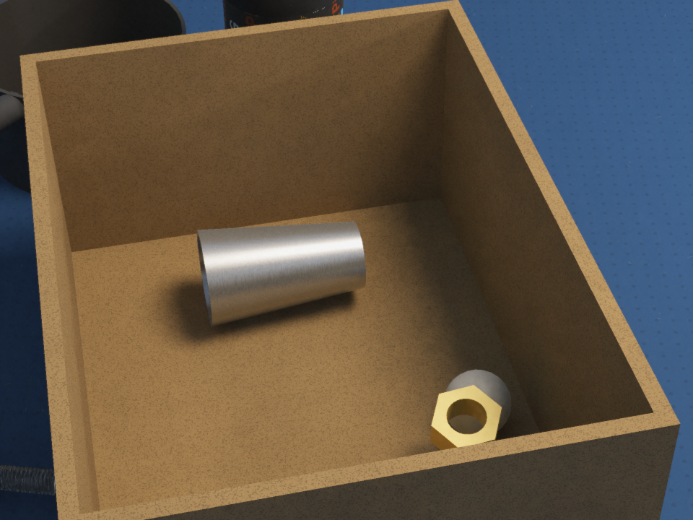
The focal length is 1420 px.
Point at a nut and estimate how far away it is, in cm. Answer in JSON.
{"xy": [463, 406], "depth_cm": 86.4}
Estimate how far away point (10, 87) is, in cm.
116.9
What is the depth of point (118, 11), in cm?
116.6
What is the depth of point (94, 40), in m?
1.19
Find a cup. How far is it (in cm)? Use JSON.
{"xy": [277, 266], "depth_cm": 94.9}
